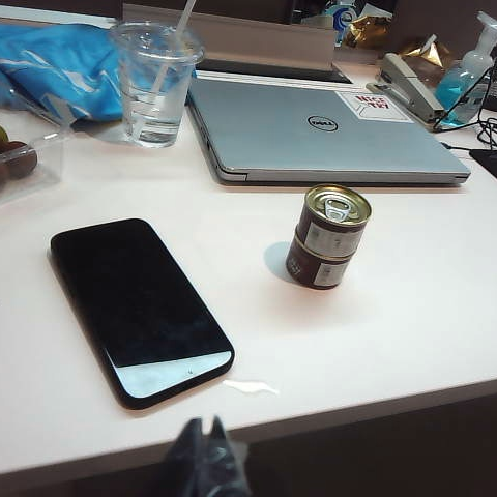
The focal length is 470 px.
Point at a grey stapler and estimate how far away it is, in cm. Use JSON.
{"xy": [398, 82], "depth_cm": 76.2}
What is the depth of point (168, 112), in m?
0.498
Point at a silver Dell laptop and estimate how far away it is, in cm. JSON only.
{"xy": [268, 132], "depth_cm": 56.1}
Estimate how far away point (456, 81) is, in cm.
72.4
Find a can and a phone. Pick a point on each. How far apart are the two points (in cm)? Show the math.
Can: pixel (335, 214), depth ≈ 36.8 cm
Phone: pixel (161, 344), depth ≈ 31.6 cm
Offset in the image plane ≈ 15.6 cm
Depth offset = 36.8 - 31.6 = 5.2 cm
Distance = √(offset in the image plane² + depth offset²) = √(15.6² + 5.2²) = 16.4 cm
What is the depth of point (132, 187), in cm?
45.9
